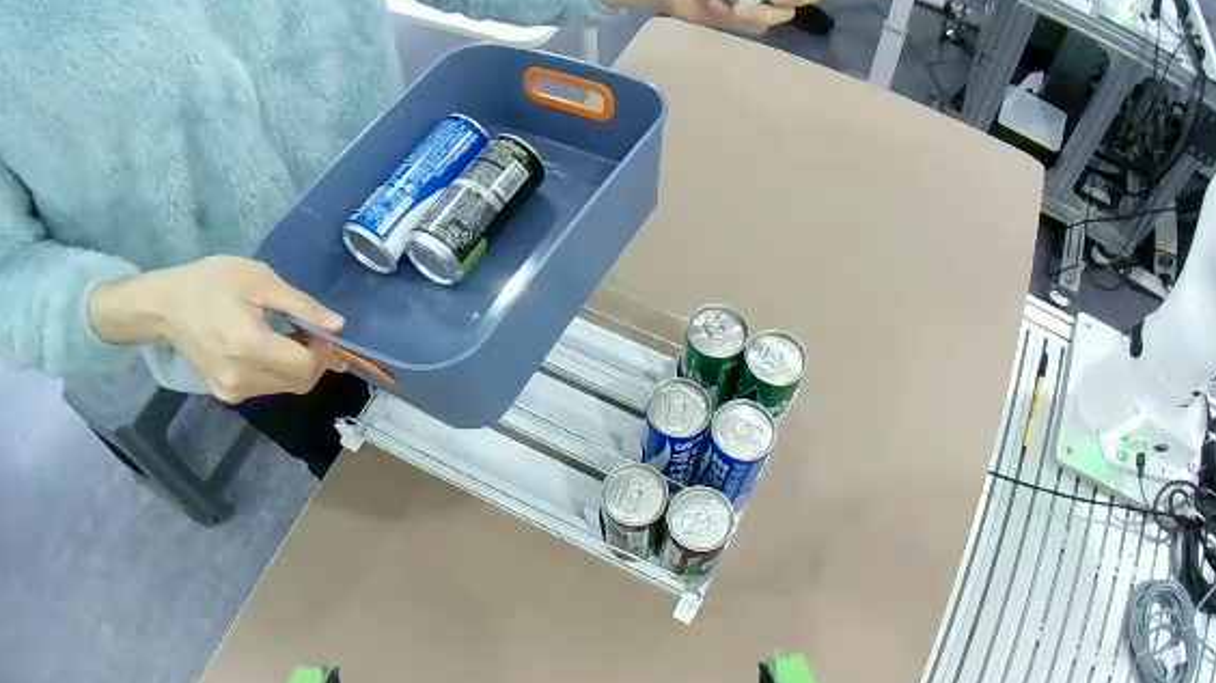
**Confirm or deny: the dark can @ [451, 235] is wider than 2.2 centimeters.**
yes

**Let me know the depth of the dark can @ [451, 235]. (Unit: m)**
Maybe 0.518 meters.

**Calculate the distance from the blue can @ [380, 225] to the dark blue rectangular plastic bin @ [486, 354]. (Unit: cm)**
Approximately 14.7 centimeters.

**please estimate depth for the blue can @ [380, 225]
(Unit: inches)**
Estimated at 20.8 inches.

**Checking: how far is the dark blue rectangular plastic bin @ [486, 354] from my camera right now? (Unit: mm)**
About 459 millimeters.

